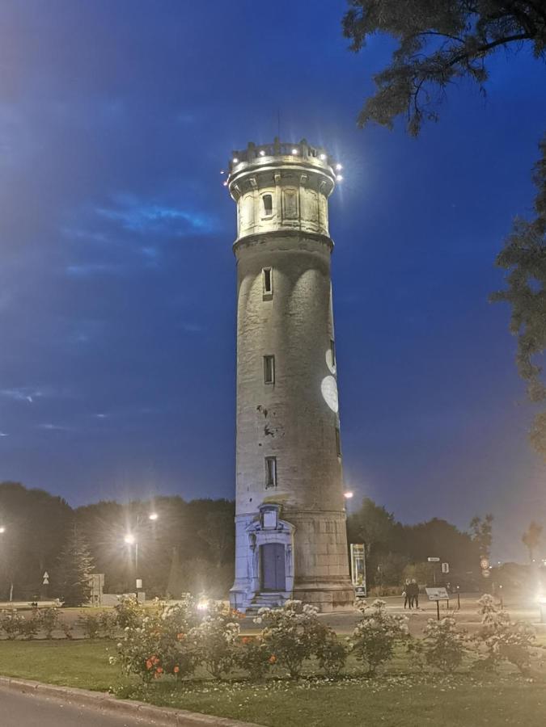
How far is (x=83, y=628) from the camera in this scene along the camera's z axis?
27.9 meters

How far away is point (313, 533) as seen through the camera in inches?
1542

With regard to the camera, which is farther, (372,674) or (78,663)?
(78,663)

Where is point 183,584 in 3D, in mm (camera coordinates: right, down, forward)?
(-7005, 17260, 64250)

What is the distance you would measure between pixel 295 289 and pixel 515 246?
76.2ft

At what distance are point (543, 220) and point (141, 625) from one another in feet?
40.1

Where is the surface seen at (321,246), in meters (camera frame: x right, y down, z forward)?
(2.57, -6.18, 43.56)

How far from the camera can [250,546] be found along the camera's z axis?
39.6 meters

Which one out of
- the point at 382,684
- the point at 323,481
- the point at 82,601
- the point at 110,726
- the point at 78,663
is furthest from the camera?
the point at 82,601

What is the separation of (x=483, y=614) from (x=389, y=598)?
38483 mm

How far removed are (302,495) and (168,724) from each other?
92.7 feet

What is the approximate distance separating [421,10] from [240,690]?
1215cm

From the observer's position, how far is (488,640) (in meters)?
14.3

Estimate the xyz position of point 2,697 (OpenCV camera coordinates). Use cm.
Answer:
(-467, 577, 1420)

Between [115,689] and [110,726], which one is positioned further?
[115,689]

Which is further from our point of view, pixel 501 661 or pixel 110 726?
pixel 501 661

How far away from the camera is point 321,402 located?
4084cm

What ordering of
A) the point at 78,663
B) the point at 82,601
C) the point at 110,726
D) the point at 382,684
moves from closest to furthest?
the point at 110,726, the point at 382,684, the point at 78,663, the point at 82,601

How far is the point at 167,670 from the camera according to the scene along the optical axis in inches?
558

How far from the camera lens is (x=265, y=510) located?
39312mm

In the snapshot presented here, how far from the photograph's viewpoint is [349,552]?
50594 mm

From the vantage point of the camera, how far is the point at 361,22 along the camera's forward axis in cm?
1594

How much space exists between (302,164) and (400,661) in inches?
1248
